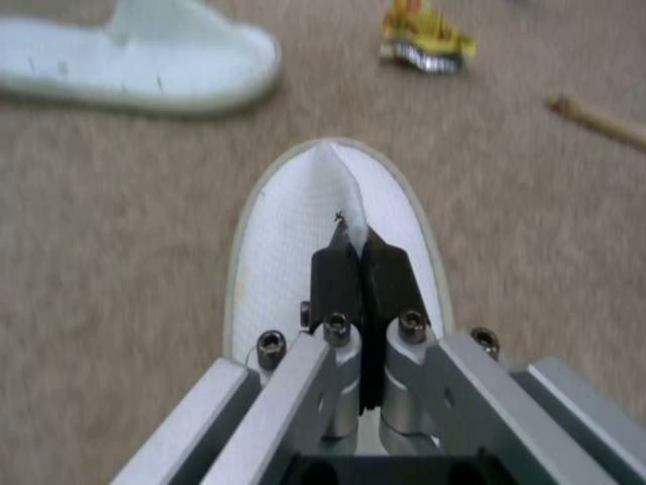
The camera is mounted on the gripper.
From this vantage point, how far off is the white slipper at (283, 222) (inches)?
7.0
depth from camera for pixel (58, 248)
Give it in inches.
8.1
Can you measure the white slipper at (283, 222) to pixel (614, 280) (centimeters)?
22.9
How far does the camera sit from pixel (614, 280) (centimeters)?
22.2
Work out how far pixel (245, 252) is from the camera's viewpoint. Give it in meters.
0.184
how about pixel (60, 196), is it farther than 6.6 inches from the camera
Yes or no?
Yes.
